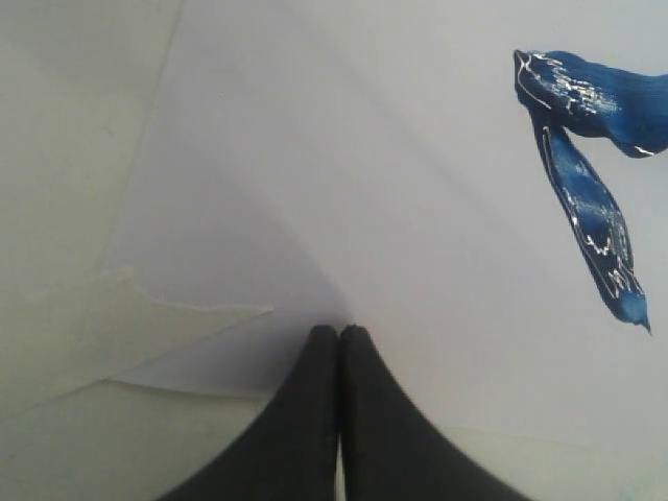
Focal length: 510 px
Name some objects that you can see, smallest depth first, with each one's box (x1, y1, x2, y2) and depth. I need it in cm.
- masking tape strip: [0, 271, 270, 419], 11.0 cm
- masking tape strip: [0, 0, 184, 307], 11.3 cm
- masking tape strip: [0, 381, 261, 501], 11.4 cm
- white paper sheet: [109, 0, 668, 453], 14.4 cm
- masking tape strip: [442, 428, 668, 501], 16.7 cm

